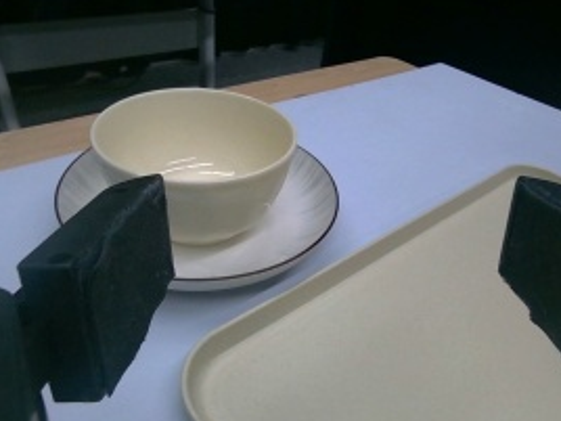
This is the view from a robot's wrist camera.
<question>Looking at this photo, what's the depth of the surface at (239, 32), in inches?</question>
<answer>88.6 in</answer>
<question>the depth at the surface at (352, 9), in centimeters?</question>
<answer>138.4 cm</answer>
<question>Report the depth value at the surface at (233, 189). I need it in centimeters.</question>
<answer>24.3 cm</answer>
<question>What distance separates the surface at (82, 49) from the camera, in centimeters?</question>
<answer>156.3 cm</answer>
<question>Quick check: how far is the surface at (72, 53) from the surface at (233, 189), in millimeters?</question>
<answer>1551 mm</answer>
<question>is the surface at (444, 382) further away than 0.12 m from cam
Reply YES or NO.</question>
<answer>YES</answer>
